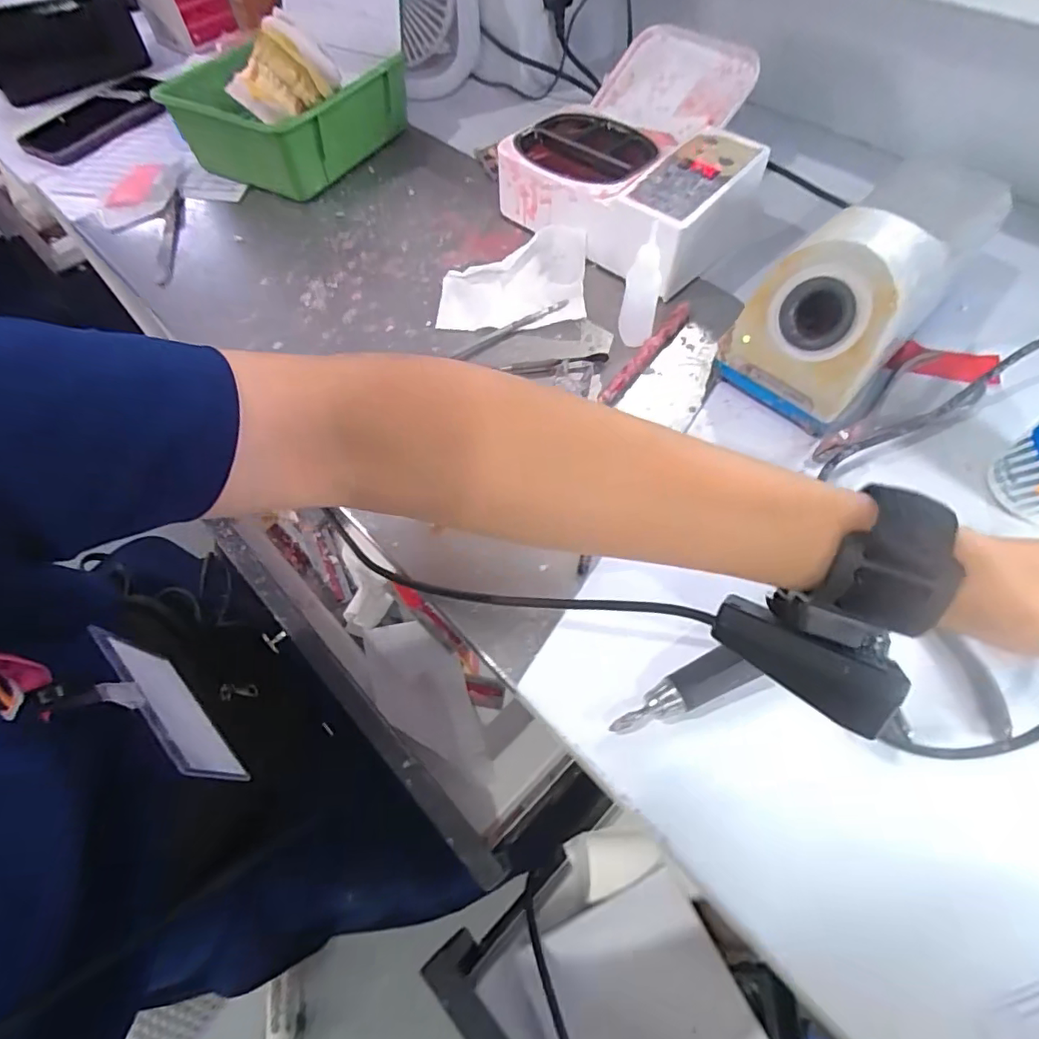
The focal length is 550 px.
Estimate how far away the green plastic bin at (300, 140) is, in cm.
51.8
